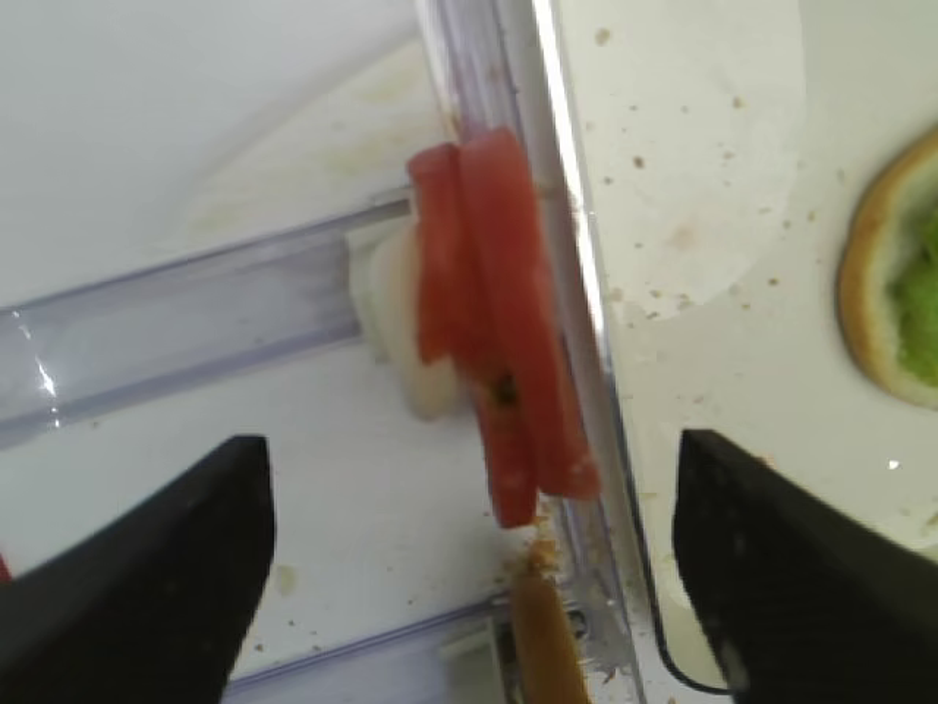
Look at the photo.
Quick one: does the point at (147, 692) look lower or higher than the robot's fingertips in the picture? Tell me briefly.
The point at (147, 692) is lower in the picture.
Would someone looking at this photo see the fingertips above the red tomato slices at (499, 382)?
No.
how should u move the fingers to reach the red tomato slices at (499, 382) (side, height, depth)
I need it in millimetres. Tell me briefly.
5mm right, 3mm up and 32mm forward.
